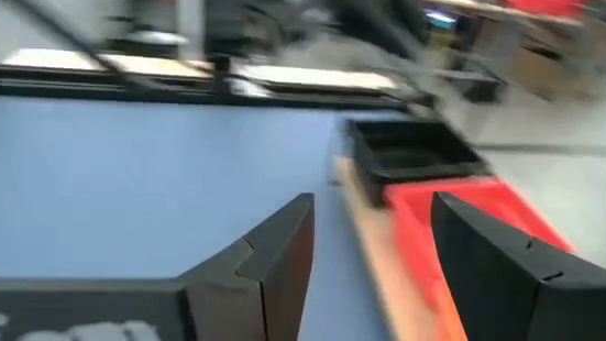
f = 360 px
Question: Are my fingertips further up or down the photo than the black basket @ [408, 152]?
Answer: down

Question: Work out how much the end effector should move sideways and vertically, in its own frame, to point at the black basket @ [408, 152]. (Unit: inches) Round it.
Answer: 4 right, 5 down

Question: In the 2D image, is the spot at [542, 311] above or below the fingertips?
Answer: below

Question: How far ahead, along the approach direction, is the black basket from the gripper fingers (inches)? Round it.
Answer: 15

